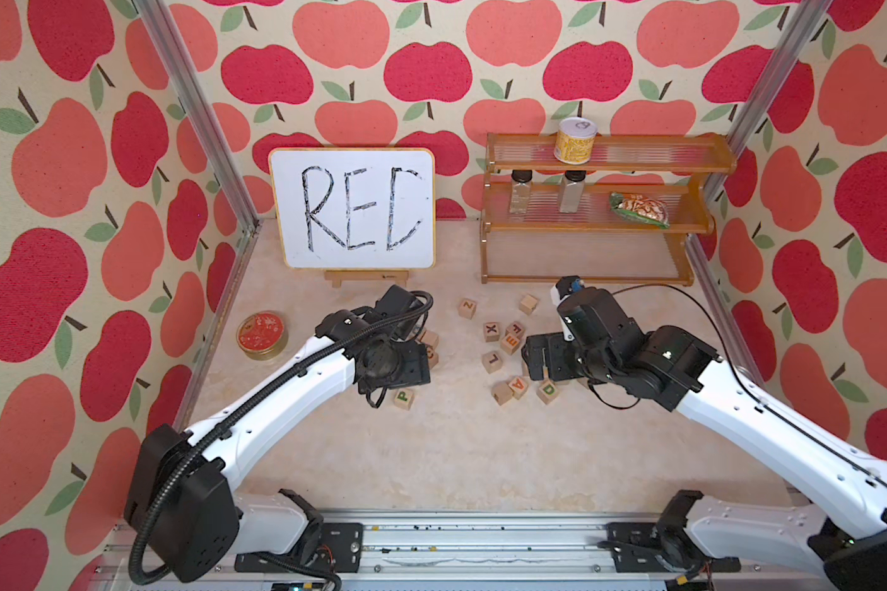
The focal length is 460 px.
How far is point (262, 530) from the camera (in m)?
0.56
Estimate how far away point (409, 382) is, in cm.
71.5
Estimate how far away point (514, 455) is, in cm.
85.0
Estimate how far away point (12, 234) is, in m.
0.58
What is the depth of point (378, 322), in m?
0.63
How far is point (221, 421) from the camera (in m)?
0.45
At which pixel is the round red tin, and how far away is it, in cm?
(262, 333), 96.8 cm
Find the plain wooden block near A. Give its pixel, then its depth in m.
(501, 393), 0.909 m
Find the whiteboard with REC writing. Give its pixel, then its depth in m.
(342, 208), 1.005 m
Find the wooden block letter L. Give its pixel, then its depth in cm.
(492, 361), 94.1 cm
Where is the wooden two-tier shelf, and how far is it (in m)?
(639, 183), 1.163 m
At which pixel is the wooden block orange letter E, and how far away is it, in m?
(511, 342), 0.964 m
